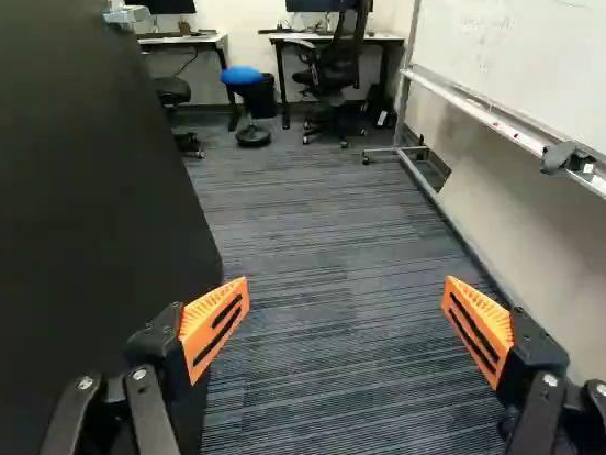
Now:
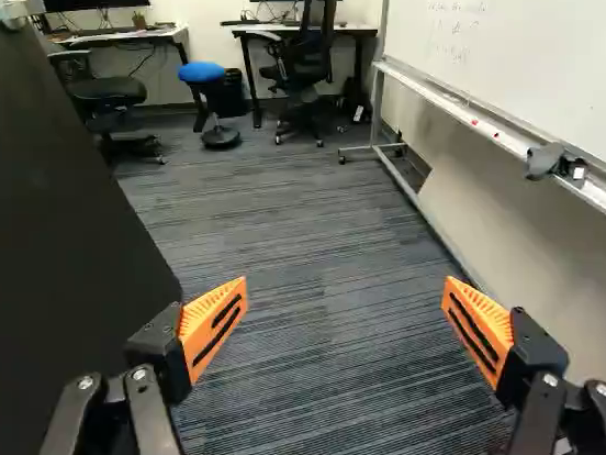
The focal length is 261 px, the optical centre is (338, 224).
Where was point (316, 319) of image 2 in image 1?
[342, 298]
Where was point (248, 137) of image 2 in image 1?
[278, 137]
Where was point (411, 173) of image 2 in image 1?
[431, 174]
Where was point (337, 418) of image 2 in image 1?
[361, 381]
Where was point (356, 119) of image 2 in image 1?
[379, 123]
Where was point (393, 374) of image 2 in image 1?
[412, 349]
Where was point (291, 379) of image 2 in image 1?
[320, 347]
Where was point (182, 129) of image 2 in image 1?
[218, 127]
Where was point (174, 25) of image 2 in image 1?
[215, 32]
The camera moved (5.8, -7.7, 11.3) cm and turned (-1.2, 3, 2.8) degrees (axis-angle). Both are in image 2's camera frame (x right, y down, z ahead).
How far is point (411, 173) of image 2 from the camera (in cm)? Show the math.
Same point in image 1: (431, 174)
Lens distortion: small
With the camera's turn undone = (431, 174) rotated by (1.2, -3, -2.8) degrees = (414, 165)
Disparity in y = 165 − 173 = -8 px, too small to triangulate
Depth by eye ≈ 191.5 cm
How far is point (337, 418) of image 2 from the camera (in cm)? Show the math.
Same point in image 1: (361, 381)
Lens distortion: small
With the camera's turn undone = (361, 381) rotated by (1.2, -3, -2.8) degrees = (354, 372)
Disparity in y = 372 − 418 = -46 px
Pixels from centre = 372 − 224 = 148 px
Depth = (focal length × move down − pixels from centre × move ahead) ÷ disparity = (261 × (-7.7) − 148 × 11.3) ÷ (-46) = (-2009.7 − 1672.4) ÷ (-46) = -3682.1 ÷ (-46) = 80.0 cm
